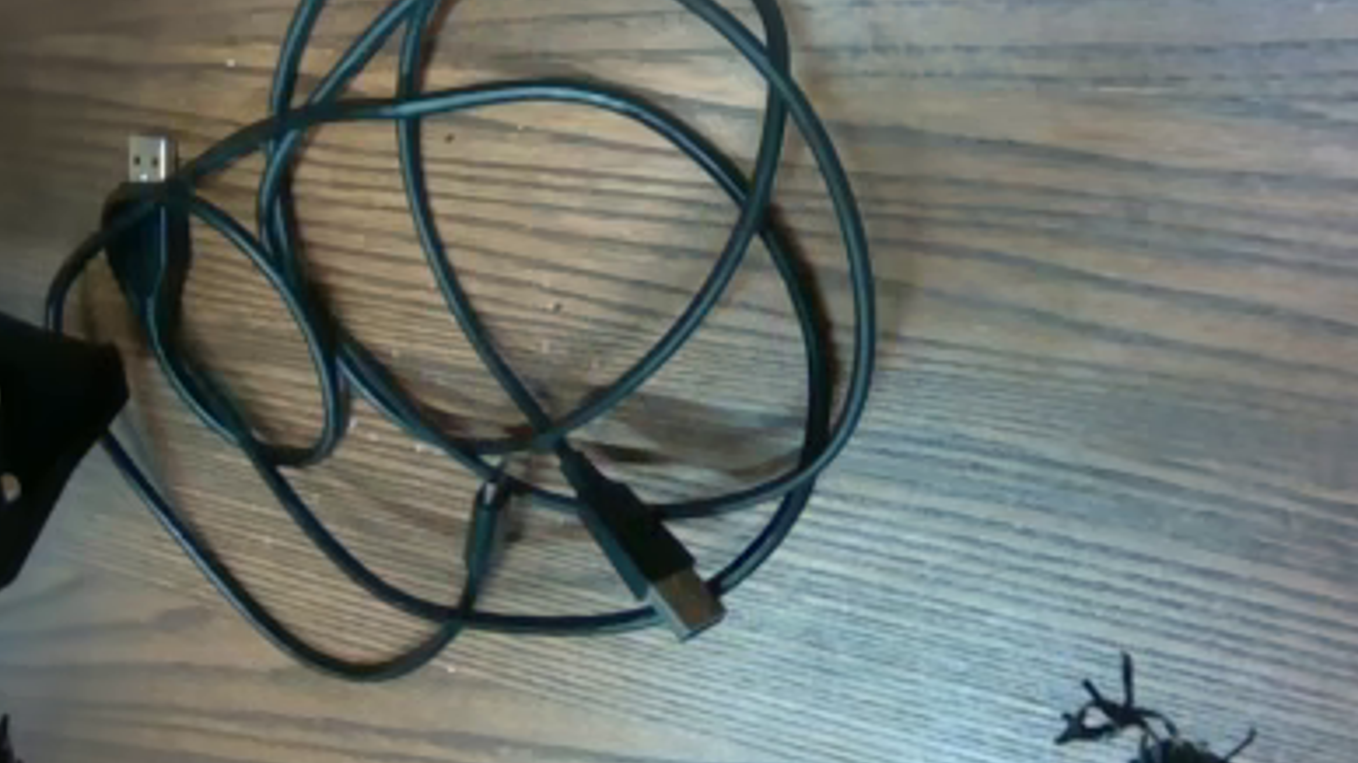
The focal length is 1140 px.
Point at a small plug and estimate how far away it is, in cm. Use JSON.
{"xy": [645, 554], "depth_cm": 24.0}
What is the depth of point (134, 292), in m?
0.30
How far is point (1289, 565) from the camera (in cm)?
21.8
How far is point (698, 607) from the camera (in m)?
0.24
